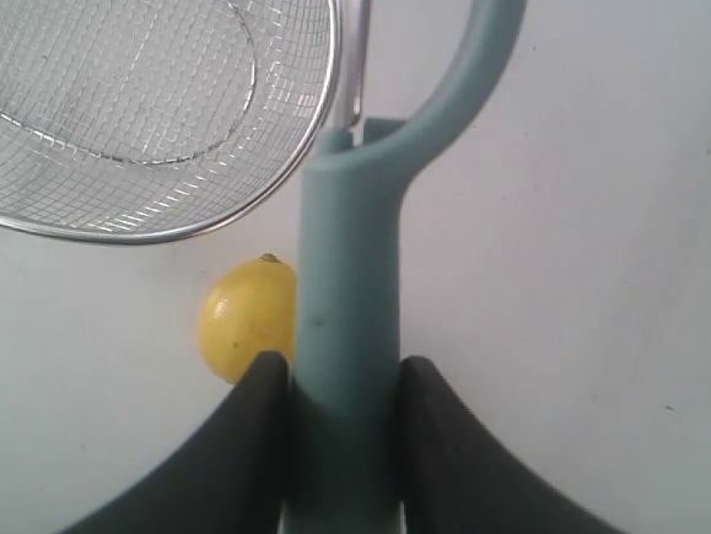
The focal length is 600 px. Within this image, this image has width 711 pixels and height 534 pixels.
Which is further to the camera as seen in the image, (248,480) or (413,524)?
(413,524)

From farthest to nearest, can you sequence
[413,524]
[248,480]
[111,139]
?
[111,139], [413,524], [248,480]

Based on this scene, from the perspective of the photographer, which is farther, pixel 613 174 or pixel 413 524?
pixel 613 174

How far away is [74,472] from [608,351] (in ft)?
1.01

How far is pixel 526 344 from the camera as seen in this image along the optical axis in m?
0.35

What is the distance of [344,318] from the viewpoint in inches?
4.19

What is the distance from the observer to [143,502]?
0.229 ft

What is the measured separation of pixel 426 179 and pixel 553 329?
0.362ft

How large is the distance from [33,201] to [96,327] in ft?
0.26

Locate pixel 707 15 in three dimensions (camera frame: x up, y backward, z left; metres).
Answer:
(0.140, -0.338, -0.196)

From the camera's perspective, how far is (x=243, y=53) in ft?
1.09

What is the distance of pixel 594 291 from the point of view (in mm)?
346

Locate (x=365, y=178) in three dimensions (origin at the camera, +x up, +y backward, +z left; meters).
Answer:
(0.016, -0.106, -0.002)

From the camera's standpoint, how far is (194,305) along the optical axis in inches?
13.51

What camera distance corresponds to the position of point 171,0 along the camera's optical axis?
13.02 inches

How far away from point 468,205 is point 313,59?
0.393ft

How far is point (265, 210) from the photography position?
1.118 ft

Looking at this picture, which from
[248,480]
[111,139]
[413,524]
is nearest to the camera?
[248,480]

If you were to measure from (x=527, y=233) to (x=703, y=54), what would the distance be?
0.455ft

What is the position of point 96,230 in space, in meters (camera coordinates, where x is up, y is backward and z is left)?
(0.017, -0.280, 0.120)

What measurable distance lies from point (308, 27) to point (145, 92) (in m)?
0.10

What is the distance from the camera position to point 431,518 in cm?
8.0

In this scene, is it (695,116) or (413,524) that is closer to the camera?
(413,524)
